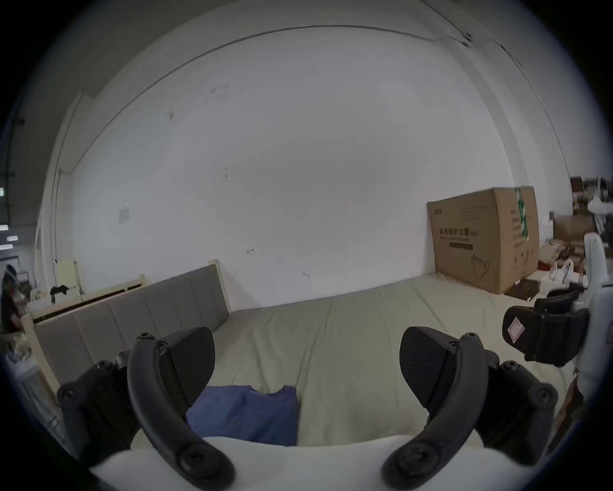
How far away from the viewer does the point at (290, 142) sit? ~1092 millimetres.
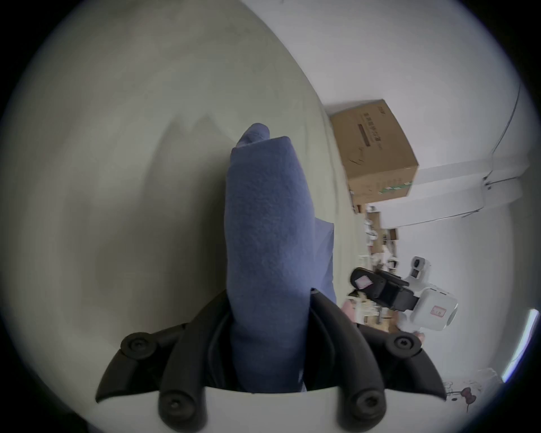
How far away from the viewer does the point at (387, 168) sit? ~764 millimetres.
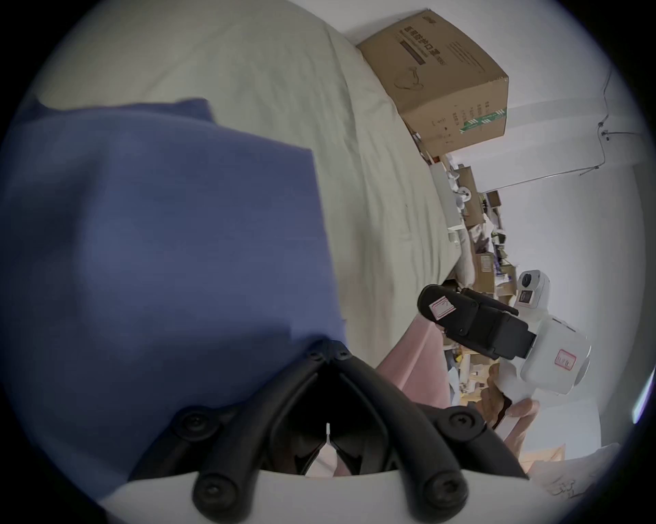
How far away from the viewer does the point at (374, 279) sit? ~195 millimetres.
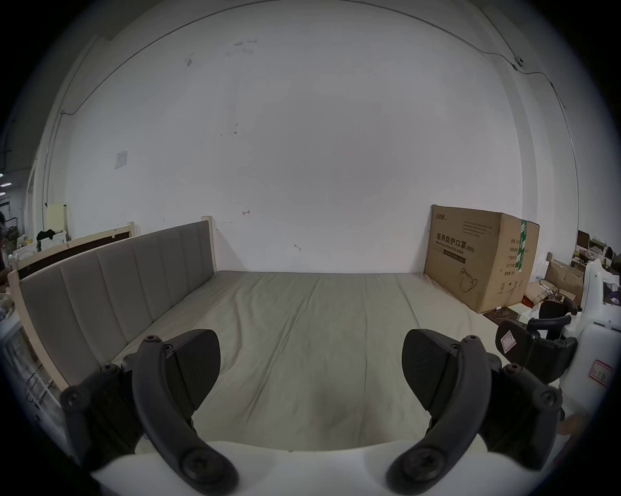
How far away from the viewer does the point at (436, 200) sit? ~1076 millimetres.
